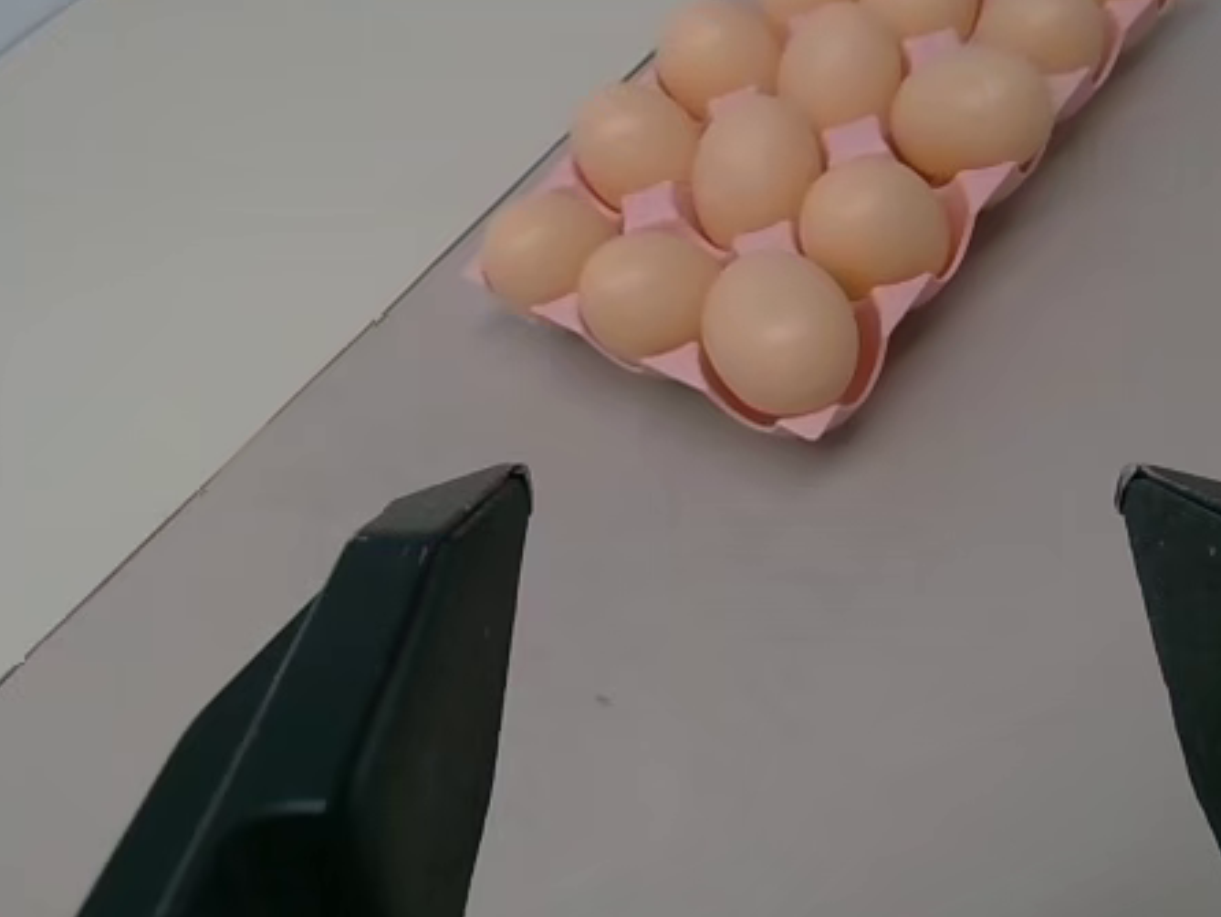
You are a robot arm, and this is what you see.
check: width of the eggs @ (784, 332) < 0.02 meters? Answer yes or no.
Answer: No
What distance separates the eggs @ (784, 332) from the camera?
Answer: 10.9 inches
